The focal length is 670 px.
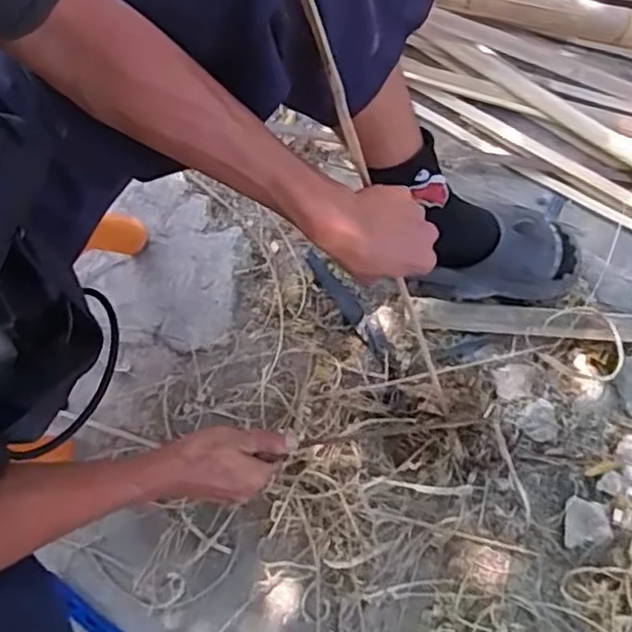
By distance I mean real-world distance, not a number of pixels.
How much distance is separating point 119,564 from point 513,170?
2.389 feet

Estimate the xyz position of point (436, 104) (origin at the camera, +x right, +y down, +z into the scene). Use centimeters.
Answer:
(17.3, -30.5, 93.3)

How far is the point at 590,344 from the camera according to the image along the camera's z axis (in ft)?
2.933

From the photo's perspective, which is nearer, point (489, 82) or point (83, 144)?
point (83, 144)

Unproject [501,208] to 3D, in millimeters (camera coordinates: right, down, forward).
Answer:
(246, -145, 885)

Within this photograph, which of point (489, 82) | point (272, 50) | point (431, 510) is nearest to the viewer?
point (272, 50)

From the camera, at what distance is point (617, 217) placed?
925 mm

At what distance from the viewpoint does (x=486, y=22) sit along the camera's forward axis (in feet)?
3.053

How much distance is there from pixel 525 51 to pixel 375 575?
2.392 ft

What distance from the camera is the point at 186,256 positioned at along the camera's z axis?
88.8 cm

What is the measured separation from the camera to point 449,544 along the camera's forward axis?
33.85 inches

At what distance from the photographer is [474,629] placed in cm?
84.6

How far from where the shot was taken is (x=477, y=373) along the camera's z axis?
2.793 feet

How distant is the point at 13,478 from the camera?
516mm

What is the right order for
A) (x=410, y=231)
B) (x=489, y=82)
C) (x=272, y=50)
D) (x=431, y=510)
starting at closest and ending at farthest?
(x=272, y=50) → (x=410, y=231) → (x=431, y=510) → (x=489, y=82)

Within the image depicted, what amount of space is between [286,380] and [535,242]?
0.360 meters

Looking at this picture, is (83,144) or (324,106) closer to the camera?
(83,144)

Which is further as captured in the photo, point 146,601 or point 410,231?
point 146,601

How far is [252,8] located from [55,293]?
231 millimetres

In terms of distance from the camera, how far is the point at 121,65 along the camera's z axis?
428 mm

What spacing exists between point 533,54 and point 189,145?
2.196ft

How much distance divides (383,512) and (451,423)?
0.142m

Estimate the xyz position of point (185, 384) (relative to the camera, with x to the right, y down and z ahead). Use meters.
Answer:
(-0.170, 0.085, 0.879)
